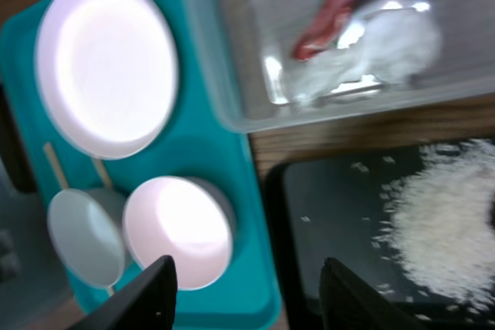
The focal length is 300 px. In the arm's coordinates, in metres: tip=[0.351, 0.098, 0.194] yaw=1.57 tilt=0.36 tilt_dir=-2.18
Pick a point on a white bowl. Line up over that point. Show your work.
White bowl: pixel (107, 60)
Where the gripper would land: (311, 155)
Gap right in the picture ≈ -0.229 m
Gap up in the picture ≈ 0.092 m
Picture right, in the arm's axes = (cos(yaw), sin(yaw)) = (cos(1.57), sin(1.57)) = (0.001, 1.000)
Picture up, in the arm's axes = (-sin(yaw), cos(yaw)) = (-1.000, 0.001)
Move = gap right × picture right + gap up × picture up = -0.229 × (0.001, 1.000) + 0.092 × (-1.000, 0.001) = (-0.092, -0.229) m
New position = tip + move = (0.351, 0.098) + (-0.092, -0.229) = (0.259, -0.131) m
Length of the move = √((-0.092)² + (-0.229)²) = 0.247 m
Lined up before moving (within 0.02 m)? 0.247 ≥ 0.02, so no
